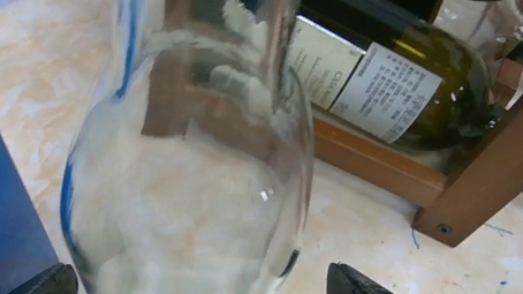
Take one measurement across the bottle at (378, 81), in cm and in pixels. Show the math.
True size ≈ 7.2 cm
Opposite edges: (356, 127), (412, 16)
Size in the image = √((412 − 356)² + (127 − 16)²) = 124 px
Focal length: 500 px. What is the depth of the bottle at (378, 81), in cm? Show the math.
Depth = focal length × true size / size in the image = 500 × 7.2 / 124 = 29.0 cm
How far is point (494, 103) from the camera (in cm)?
30.9
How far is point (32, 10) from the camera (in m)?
0.394
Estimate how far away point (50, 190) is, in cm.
31.8
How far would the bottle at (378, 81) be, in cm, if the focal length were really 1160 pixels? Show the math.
Depth = focal length × true size / size in the image = 1160 × 7.2 / 124 = 67.4 cm
